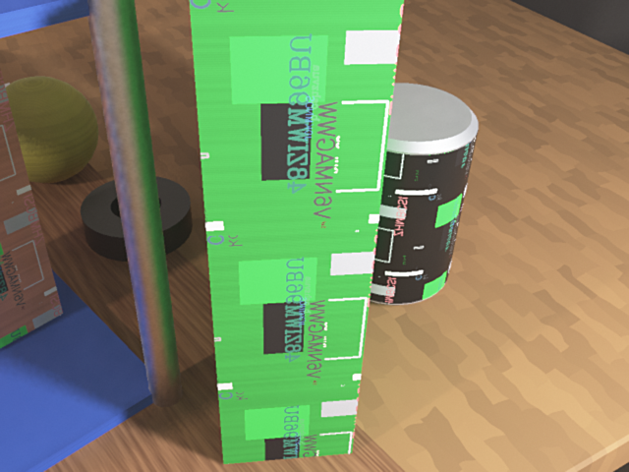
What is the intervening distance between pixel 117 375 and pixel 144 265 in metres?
0.090

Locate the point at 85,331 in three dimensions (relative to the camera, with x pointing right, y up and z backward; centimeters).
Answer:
(-12.3, -5.1, -37.6)

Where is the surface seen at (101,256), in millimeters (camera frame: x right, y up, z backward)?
(-133, -13, -437)

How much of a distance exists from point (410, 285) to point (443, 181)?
7.0 cm

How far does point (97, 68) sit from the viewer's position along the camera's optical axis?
0.788ft

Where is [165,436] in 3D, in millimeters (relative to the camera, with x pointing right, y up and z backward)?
(-71, -95, -334)

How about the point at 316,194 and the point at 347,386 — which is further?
the point at 347,386

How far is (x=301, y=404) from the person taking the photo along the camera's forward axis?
0.302 meters

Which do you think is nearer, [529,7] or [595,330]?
[595,330]

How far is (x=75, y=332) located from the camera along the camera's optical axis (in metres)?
0.375

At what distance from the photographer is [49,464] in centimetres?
31.7

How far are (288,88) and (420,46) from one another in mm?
542

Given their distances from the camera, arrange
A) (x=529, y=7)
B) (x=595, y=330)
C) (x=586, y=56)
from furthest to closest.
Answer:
(x=529, y=7) → (x=586, y=56) → (x=595, y=330)

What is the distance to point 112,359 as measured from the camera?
0.361 m

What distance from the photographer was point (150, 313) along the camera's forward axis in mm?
307

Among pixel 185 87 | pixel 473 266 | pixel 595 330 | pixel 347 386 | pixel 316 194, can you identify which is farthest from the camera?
pixel 185 87

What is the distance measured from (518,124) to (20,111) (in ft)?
1.280

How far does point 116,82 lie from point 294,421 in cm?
16.2

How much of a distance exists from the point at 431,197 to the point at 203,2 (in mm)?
198

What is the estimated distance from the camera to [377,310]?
0.408m

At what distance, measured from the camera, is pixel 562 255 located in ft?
1.491

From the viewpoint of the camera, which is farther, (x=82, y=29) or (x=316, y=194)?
(x=82, y=29)

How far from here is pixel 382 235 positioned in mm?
377
